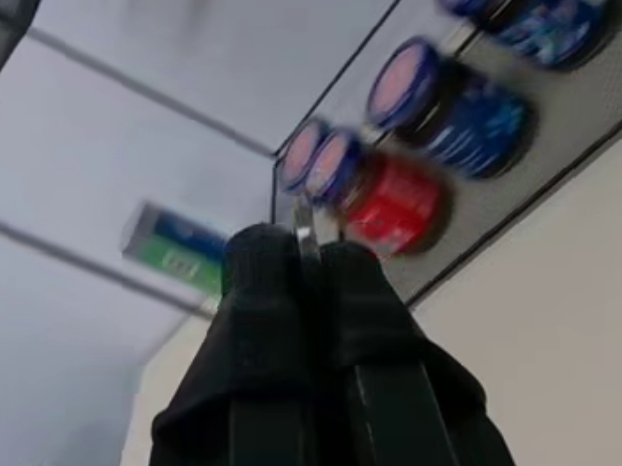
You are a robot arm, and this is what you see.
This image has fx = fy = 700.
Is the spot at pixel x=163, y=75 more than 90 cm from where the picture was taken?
No

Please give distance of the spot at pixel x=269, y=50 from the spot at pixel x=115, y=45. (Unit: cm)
That's roughly 13.1 cm.

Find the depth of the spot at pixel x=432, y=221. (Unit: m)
Its depth is about 0.439 m.

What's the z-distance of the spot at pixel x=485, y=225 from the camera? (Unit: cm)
Roughly 41.3 cm.

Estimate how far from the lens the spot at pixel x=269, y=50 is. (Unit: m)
I'd say 0.570 m.

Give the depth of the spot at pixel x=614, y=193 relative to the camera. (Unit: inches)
The camera is 13.4 in from the spot at pixel x=614, y=193.

